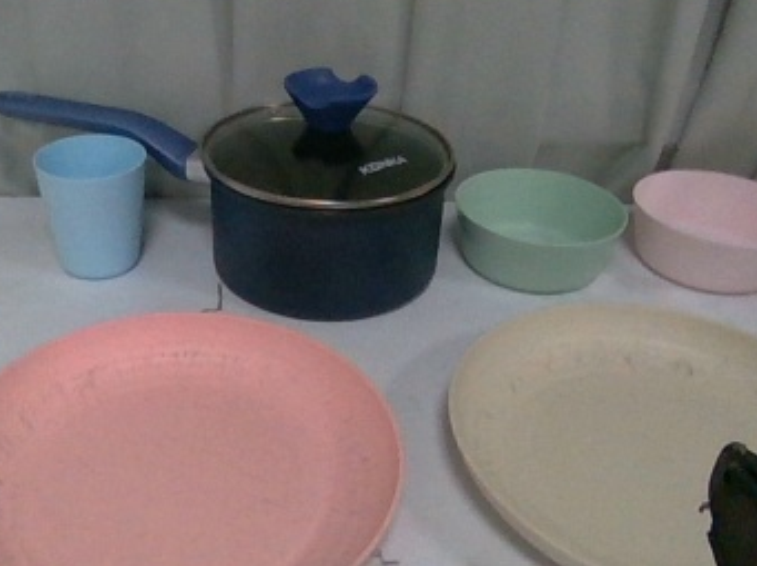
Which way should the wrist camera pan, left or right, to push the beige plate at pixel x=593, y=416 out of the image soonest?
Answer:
left
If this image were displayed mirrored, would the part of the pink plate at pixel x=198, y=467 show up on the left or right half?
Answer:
right
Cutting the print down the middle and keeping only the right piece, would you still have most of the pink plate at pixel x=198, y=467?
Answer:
no
